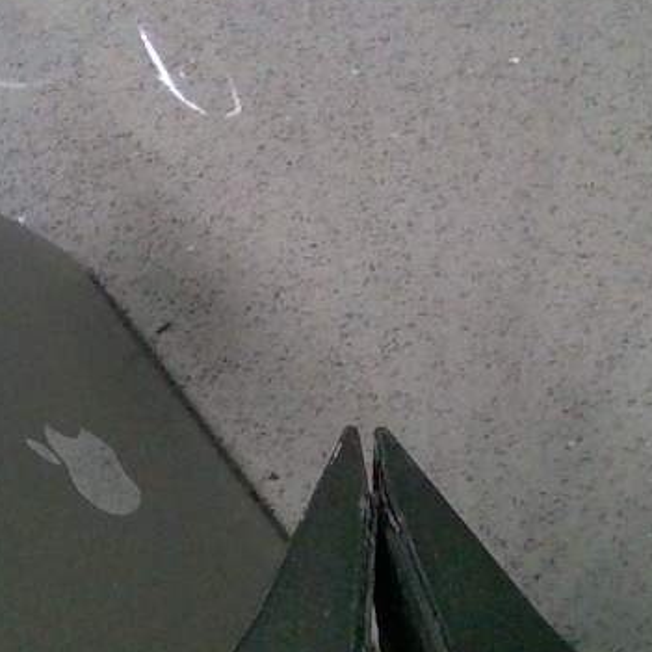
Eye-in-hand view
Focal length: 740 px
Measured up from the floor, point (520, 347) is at 0.0cm.
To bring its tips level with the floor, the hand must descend 19.2cm.
